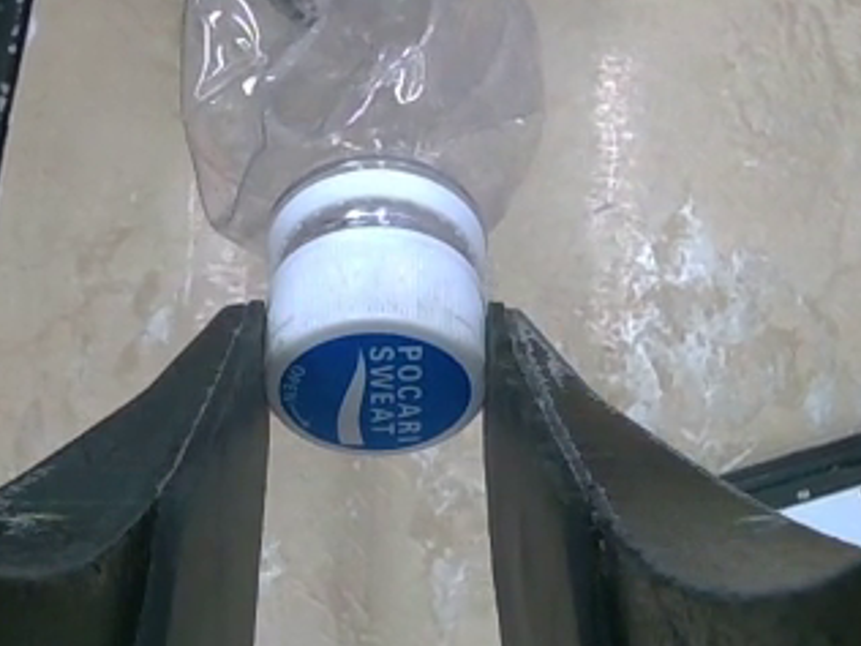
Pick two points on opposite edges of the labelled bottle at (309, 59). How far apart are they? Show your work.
True size ≈ 5.8 cm
Endpoints: (183, 59), (538, 59)
Size in pixels = 538 − 183 = 355 px
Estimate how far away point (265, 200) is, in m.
0.16
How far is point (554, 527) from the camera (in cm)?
8.7
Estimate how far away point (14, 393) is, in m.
0.39
